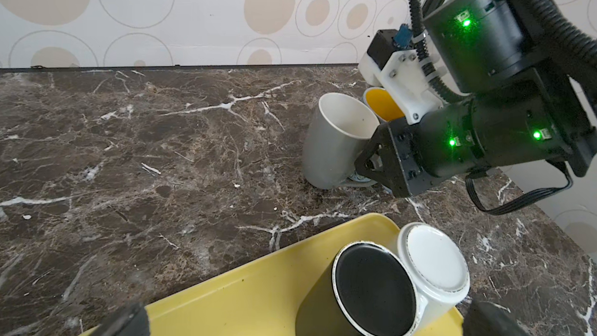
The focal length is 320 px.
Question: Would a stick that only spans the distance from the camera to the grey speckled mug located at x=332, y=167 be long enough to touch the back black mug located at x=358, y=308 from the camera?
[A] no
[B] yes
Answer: [B] yes

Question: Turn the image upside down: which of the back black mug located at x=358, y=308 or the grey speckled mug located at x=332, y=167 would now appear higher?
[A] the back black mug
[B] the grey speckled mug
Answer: [A] the back black mug

